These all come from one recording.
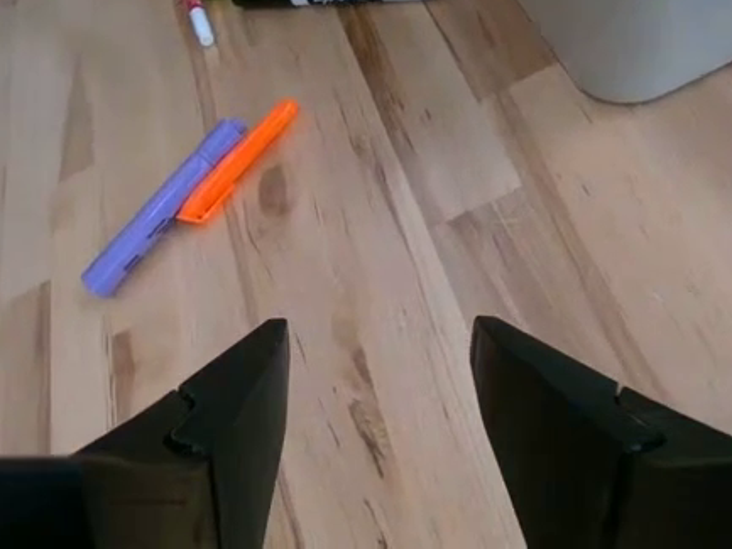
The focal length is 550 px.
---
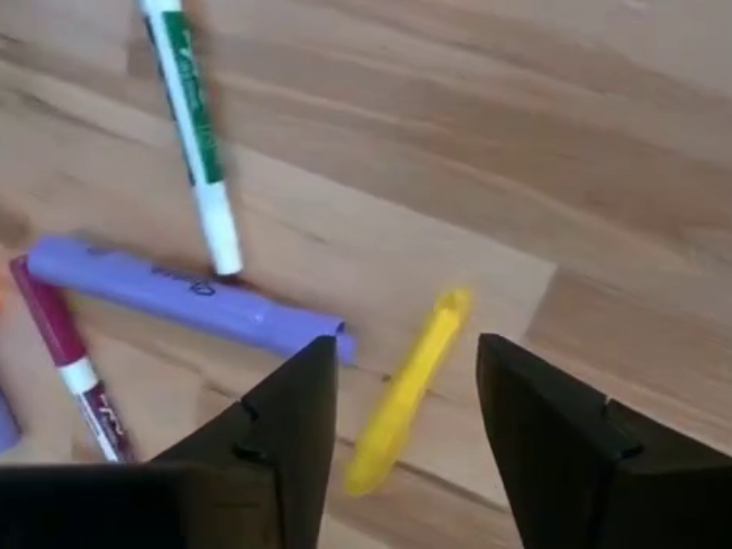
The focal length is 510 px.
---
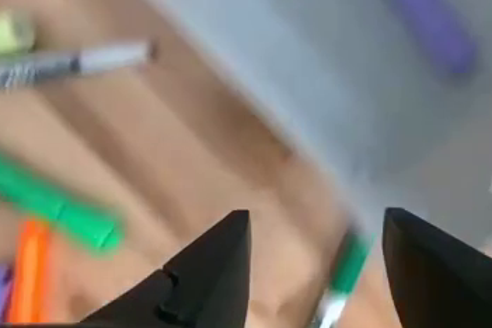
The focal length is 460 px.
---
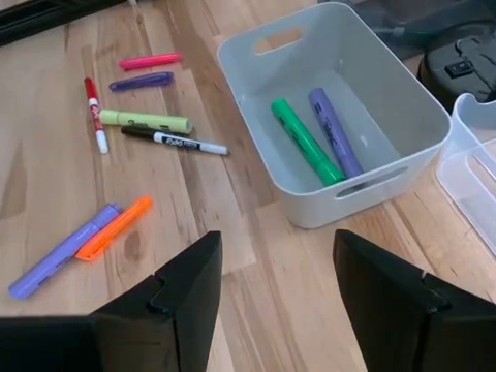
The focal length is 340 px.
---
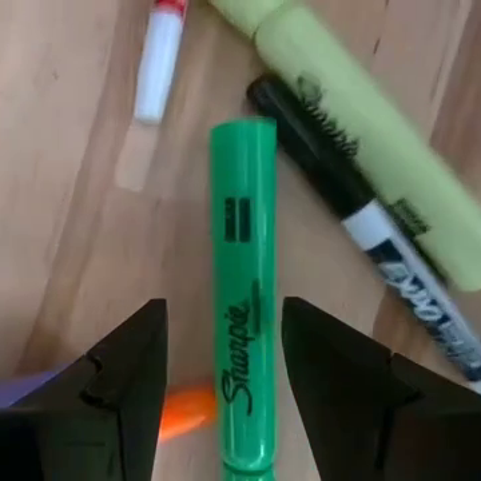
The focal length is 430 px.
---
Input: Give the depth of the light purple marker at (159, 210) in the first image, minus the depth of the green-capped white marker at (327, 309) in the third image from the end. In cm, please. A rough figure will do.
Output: 8 cm
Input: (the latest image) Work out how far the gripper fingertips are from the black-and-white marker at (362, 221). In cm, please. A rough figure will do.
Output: 5 cm
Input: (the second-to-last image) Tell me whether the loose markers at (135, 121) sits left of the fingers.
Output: Yes
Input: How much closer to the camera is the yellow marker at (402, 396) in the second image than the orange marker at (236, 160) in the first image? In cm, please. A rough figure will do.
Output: 13 cm
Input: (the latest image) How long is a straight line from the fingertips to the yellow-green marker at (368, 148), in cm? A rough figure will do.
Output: 6 cm
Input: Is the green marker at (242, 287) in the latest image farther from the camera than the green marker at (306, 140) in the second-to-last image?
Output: No
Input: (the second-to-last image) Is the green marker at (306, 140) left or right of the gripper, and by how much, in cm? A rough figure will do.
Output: Right by 4 cm
